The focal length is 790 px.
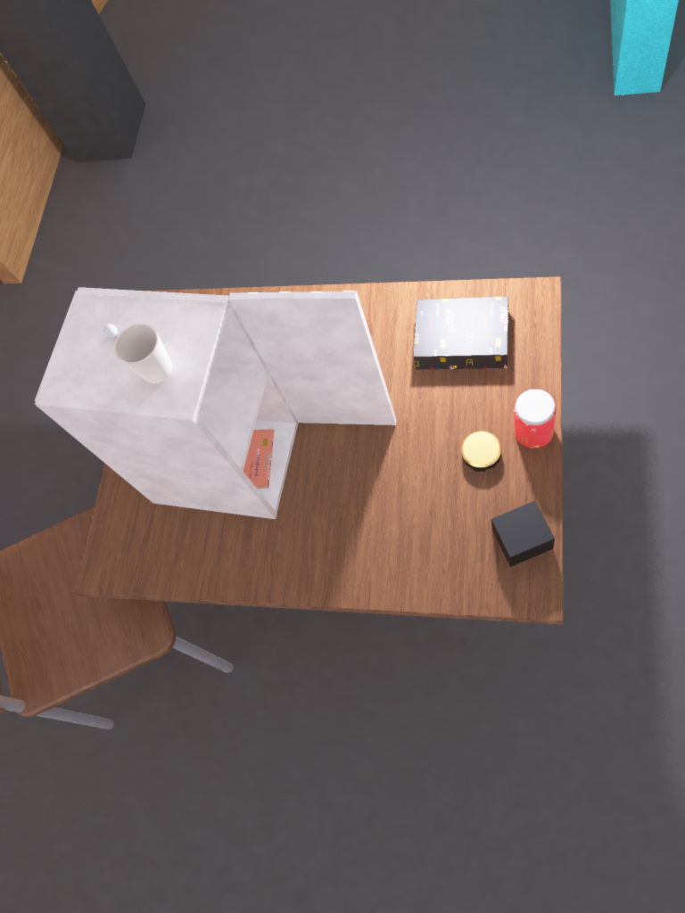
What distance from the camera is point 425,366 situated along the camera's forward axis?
6.015 feet

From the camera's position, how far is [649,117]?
276.5 centimetres

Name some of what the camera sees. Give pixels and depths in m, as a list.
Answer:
- box (523, 533): 1.578 m
- jar (534, 418): 1.610 m

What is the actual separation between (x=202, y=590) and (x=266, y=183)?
5.989 ft

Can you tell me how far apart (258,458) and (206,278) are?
127.3cm

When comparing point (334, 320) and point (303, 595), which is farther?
point (303, 595)

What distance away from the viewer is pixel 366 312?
1.945 metres

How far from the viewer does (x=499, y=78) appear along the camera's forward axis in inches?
117.10

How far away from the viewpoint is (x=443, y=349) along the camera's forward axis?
1792mm

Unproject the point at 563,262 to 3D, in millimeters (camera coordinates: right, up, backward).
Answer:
(722, 635, -2601)

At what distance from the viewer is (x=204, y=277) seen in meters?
2.873

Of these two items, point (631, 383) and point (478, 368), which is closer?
point (478, 368)

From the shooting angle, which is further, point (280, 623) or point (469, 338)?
point (280, 623)

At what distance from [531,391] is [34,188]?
2.352 m

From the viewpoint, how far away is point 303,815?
208.6 cm

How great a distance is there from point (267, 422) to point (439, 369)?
419 mm

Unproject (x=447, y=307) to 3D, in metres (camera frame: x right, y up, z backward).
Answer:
(0.242, 0.345, -1.834)

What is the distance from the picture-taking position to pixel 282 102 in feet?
10.336
